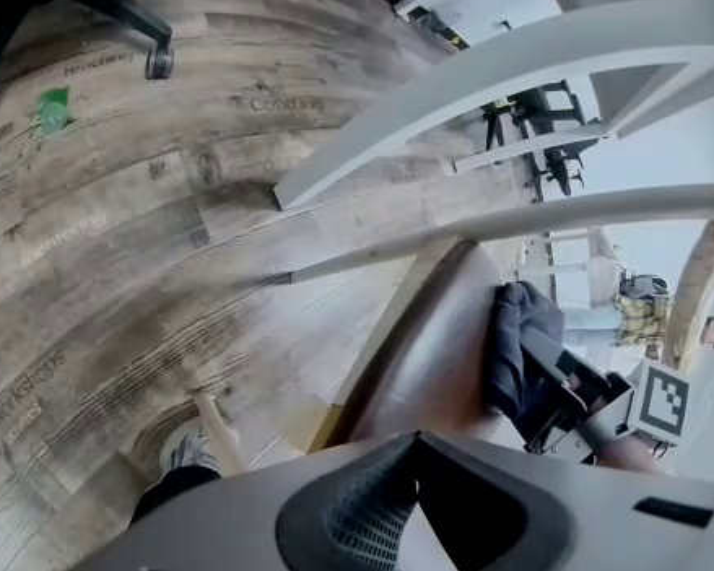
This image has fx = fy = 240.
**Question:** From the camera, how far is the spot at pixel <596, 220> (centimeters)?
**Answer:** 13.6 centimeters

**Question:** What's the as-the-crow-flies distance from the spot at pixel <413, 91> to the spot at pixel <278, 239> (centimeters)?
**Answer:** 38.5 centimeters

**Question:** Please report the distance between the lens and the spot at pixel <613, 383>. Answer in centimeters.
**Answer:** 12.5 centimeters

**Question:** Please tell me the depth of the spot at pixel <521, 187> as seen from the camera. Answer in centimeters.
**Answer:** 204.3 centimeters

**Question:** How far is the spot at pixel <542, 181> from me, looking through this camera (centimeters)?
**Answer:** 247.1 centimeters

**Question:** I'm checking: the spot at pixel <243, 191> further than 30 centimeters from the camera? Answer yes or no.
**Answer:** yes

